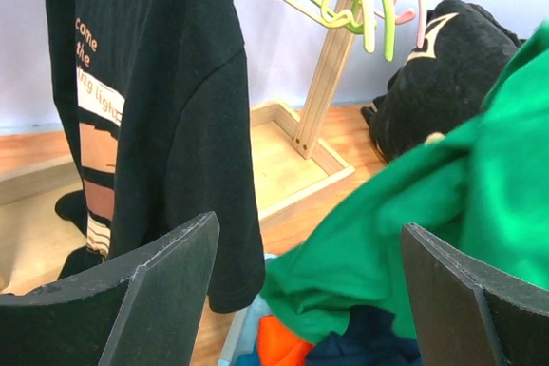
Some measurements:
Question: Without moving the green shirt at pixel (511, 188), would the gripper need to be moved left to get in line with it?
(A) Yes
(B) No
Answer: (B)

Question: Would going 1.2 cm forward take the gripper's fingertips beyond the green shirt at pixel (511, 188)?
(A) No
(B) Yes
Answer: (A)

